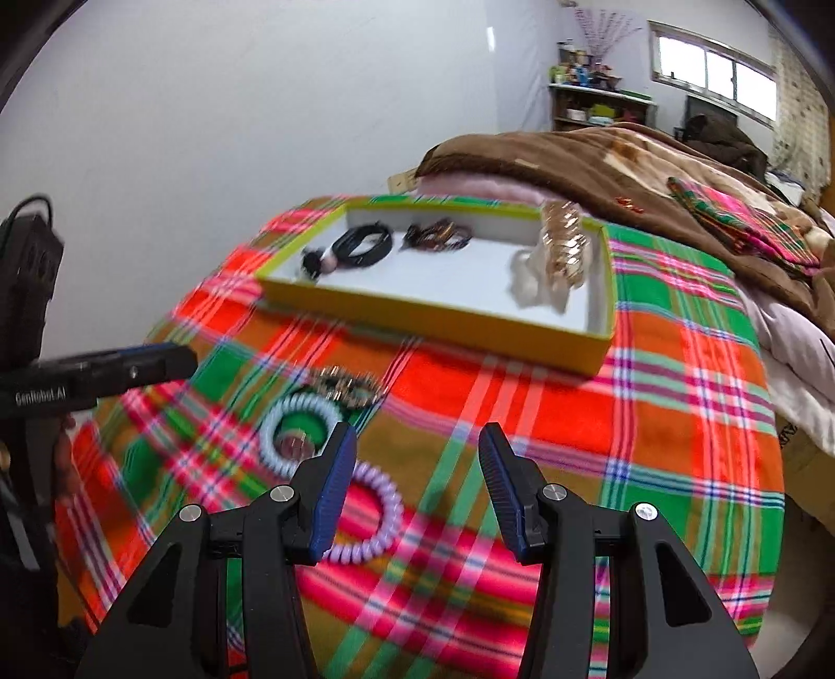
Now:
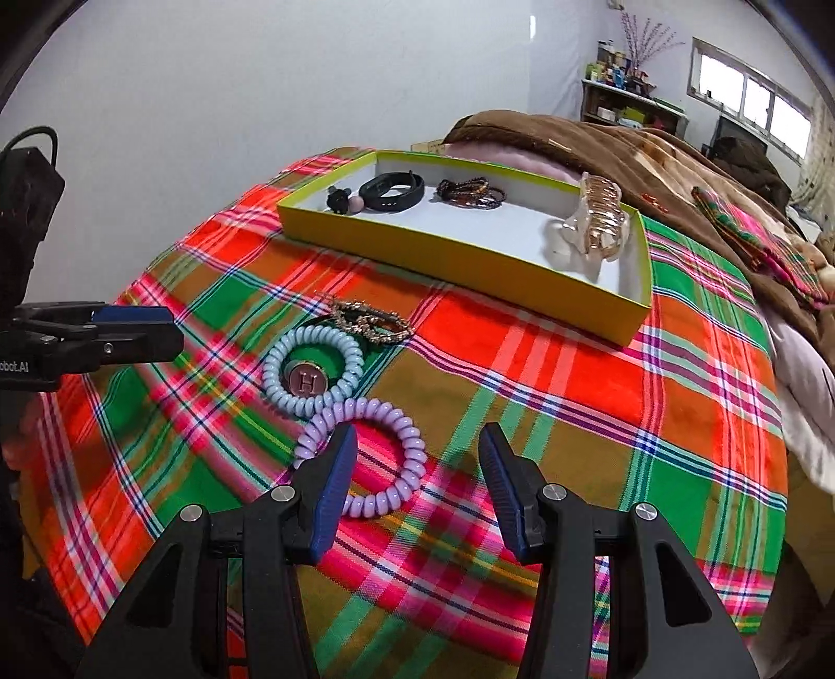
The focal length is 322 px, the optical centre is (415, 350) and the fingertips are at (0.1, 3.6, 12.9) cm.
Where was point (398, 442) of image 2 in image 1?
[377, 497]
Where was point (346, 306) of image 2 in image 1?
[325, 373]
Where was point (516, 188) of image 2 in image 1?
[481, 223]
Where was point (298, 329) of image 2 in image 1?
[285, 398]
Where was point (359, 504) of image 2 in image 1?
[348, 552]
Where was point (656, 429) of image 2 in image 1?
[628, 455]
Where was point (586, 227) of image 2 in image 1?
[547, 261]
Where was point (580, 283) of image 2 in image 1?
[538, 326]
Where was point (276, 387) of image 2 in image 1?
[271, 455]
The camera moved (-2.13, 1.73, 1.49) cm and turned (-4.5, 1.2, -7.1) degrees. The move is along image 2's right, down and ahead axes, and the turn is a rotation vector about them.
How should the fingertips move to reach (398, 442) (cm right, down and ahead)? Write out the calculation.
In image 1: (377, 497)
Lens distortion: too large to triangulate
Depth ~ 13.4 cm
Right of the camera = (x - centre x) * depth / focal length = (398 - 415) * 13.4 / 322 = -0.7 cm
Down from the camera = (y - centre y) * depth / focal length = (442 - 350) * 13.4 / 322 = 3.8 cm
From the fingertips = (right, down, depth) - fingertips = (-0.7, 3.8, 13.4) - (0.1, 3.6, 12.9) = (-0.8, 0.2, 0.5) cm
Between the fingers? yes
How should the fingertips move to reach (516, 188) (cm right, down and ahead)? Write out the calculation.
In image 1: (481, 223)
Lens distortion: too large to triangulate
Depth ~ 26.5 cm
Right of the camera ~ 9.5 cm
Down from the camera ~ -15.2 cm
From the fingertips = (right, down, depth) - fingertips = (9.5, -15.2, 26.5) - (0.1, 3.6, 12.9) = (9.4, -18.8, 13.6) cm
Between the fingers? no
